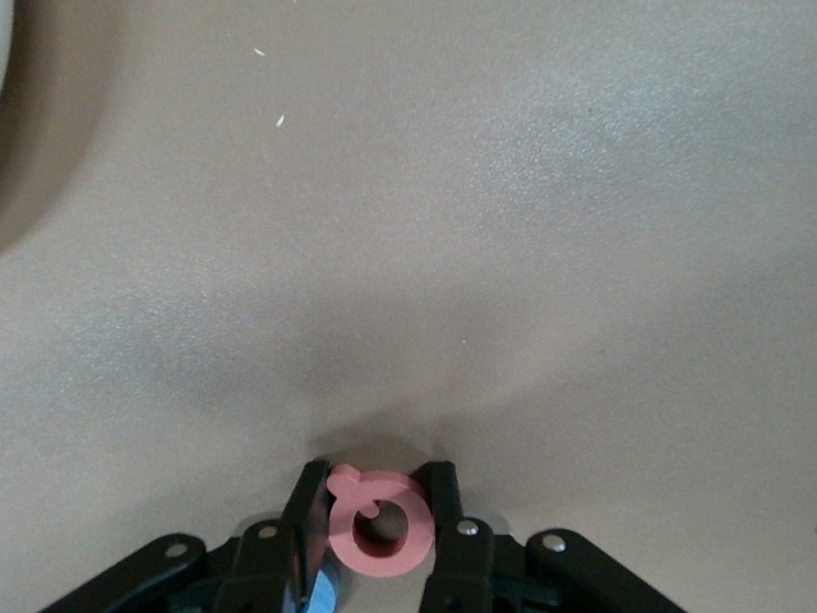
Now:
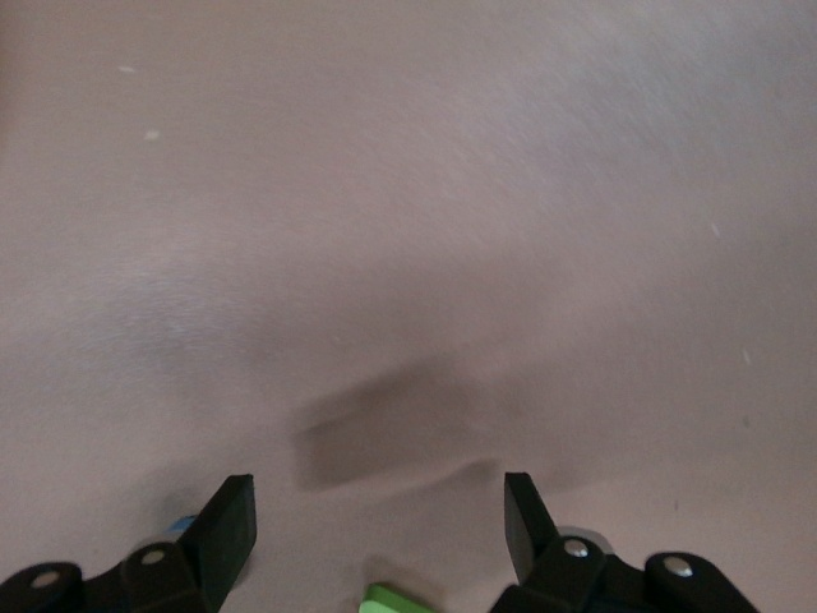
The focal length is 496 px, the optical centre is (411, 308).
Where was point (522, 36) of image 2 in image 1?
[684, 42]
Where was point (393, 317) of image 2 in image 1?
[532, 324]
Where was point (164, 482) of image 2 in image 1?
[265, 496]
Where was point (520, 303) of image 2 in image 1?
[665, 314]
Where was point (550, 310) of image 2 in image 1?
[696, 323]
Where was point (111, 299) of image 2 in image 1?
[227, 294]
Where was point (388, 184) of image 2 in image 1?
[537, 185]
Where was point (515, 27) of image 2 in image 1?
[677, 33]
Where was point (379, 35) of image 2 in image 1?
[539, 33]
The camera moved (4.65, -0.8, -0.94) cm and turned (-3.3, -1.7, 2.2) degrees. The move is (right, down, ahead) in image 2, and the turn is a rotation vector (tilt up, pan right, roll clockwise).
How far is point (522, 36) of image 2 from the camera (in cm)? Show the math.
In image 1: (684, 42)
Lens distortion: small
Without the rotation = (684, 42) rotated by (3.3, 1.7, -2.2) degrees = (702, -12)
Disparity in x = 702 − 522 = 180 px
Pixels from centre = 702 − 411 = 291 px
Depth = (focal length × move right − pixels from centre × move ahead) / disparity = (496 × 4.65 − 291 × (-0.94)) / 180 = (2306.4 − (-273.54)) / 180 = 2579.94 / 180 = 14.3 cm
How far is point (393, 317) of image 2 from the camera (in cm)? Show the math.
In image 1: (532, 324)
Lens distortion: small
Without the rotation = (532, 324) rotated by (3.3, 1.7, -2.2) degrees = (548, 290)
Disparity in x = 548 − 393 = 155 px
Pixels from centre = 548 − 411 = 137 px
Depth = (focal length × move right − pixels from centre × move ahead) / disparity = (496 × 4.65 − 137 × (-0.94)) / 155 = (2306.4 − (-128.78)) / 155 = 2435.18 / 155 = 15.7 cm
